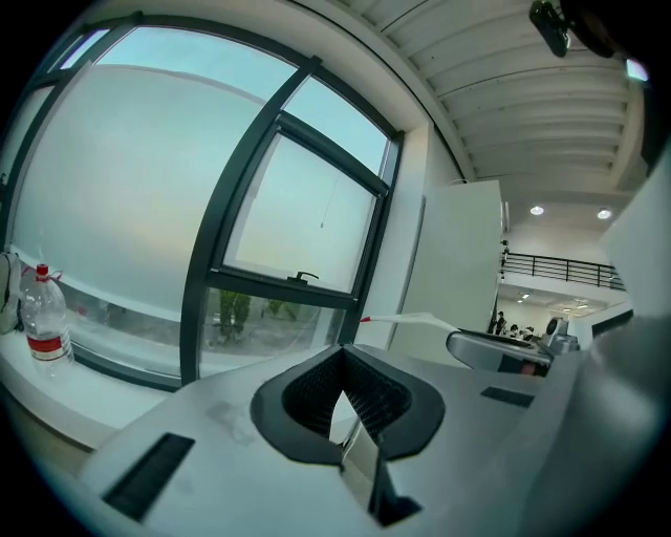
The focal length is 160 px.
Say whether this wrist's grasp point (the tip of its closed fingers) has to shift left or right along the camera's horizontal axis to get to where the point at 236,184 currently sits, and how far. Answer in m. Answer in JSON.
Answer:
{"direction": "left", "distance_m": 0.440}

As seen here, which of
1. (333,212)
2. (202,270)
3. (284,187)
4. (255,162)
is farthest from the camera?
(333,212)

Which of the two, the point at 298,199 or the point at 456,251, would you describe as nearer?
the point at 456,251

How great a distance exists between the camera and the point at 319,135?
72.8cm

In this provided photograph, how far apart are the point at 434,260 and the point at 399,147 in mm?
1038

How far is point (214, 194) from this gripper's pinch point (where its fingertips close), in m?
0.73

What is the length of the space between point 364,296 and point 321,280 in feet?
1.01

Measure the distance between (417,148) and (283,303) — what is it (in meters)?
1.45

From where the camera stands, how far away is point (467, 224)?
647mm

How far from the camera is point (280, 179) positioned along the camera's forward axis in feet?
2.48

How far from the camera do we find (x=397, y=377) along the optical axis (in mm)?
62

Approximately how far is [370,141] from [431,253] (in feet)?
3.41

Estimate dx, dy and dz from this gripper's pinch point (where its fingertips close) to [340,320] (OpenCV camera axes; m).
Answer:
(0.006, 0.323, 0.985)

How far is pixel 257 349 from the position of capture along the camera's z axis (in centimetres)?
77.9

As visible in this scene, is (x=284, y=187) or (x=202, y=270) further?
(x=284, y=187)

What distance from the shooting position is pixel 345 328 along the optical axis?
107.1 centimetres

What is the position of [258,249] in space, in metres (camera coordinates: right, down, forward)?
(-0.397, -0.093, 0.739)

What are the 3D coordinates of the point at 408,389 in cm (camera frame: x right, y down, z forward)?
(2.9, 5.0, 5.2)

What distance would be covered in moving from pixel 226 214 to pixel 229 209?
24 millimetres

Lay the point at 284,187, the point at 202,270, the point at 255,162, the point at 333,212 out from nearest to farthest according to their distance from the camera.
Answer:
1. the point at 202,270
2. the point at 255,162
3. the point at 284,187
4. the point at 333,212

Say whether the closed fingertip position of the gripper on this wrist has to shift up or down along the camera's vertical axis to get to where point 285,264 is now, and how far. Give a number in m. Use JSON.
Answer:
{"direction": "up", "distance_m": 0.068}

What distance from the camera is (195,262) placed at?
50.2 cm

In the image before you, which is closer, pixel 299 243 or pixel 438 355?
pixel 438 355

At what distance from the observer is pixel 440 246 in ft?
2.42

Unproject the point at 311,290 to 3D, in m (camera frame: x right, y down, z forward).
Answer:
(-0.149, 0.127, 0.887)

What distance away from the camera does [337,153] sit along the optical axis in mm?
794

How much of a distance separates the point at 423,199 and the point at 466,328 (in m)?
0.77
